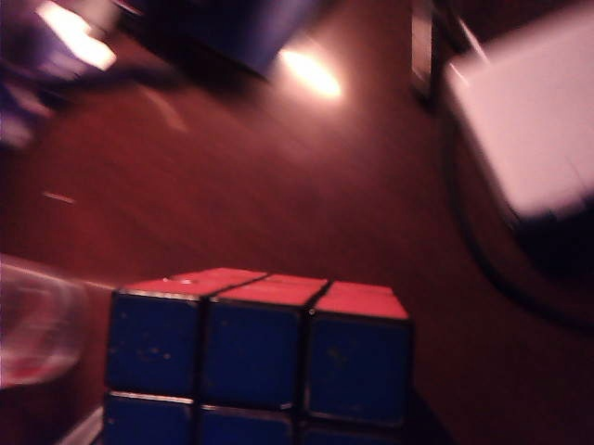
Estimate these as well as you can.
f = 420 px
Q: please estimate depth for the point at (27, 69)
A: About 0.324 m.
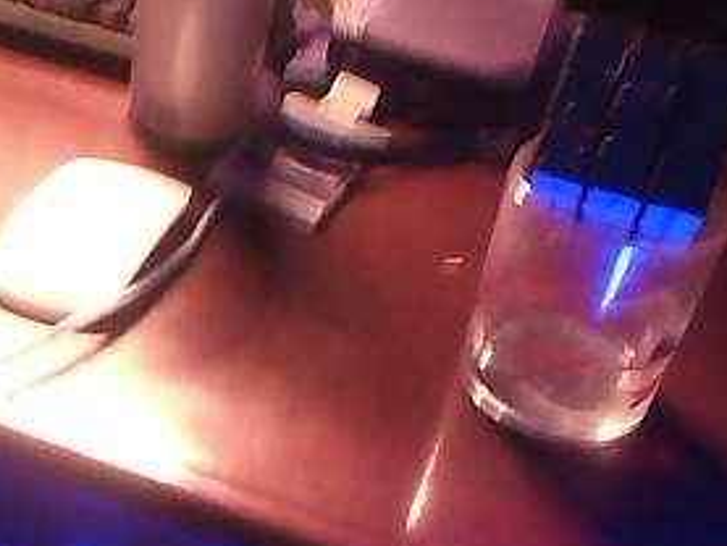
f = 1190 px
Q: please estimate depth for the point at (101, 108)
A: About 0.601 m.
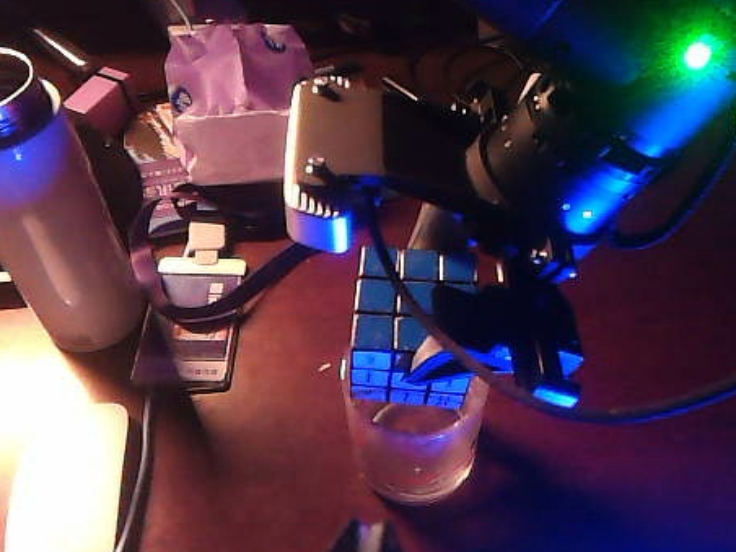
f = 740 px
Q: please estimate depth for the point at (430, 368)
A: About 0.326 m.
